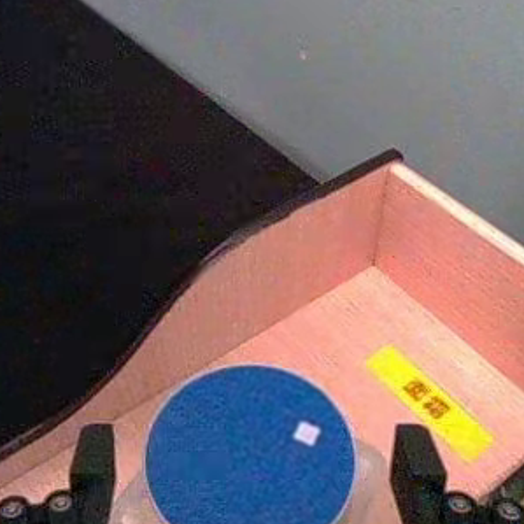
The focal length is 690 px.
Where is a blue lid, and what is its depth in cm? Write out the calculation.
Pixel: (251, 451)
Endpoints: (146, 461), (354, 461)
Size in pixels = 354 - 146 = 208 px
True size ≈ 5.1 cm
Depth = focal length · true size / size in pixels = 690 · 5.1 / 208 = 16.9 cm
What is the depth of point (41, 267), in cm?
41.6
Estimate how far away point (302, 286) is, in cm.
26.6
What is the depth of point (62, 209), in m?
0.453
